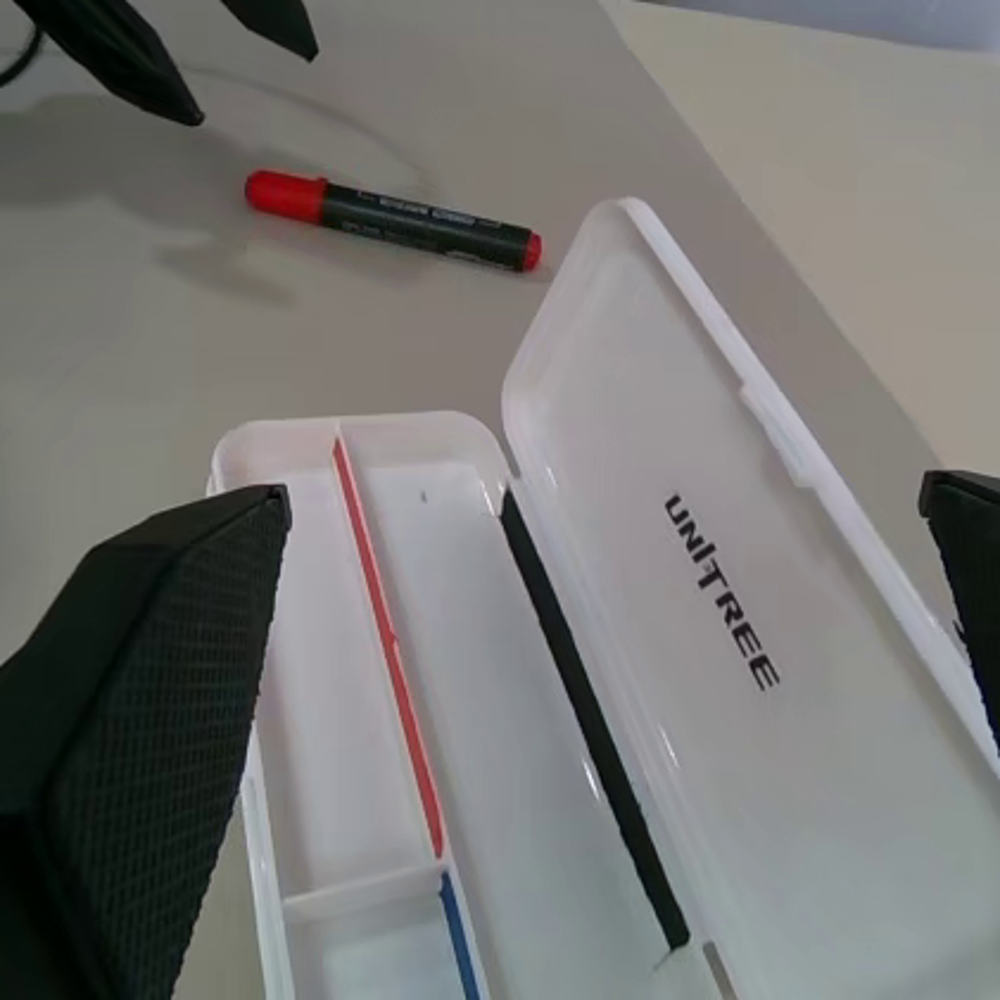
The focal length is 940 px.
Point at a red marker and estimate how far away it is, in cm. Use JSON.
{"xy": [390, 217], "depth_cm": 37.1}
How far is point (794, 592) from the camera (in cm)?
18.9
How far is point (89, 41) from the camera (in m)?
0.31
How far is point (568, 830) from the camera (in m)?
0.23
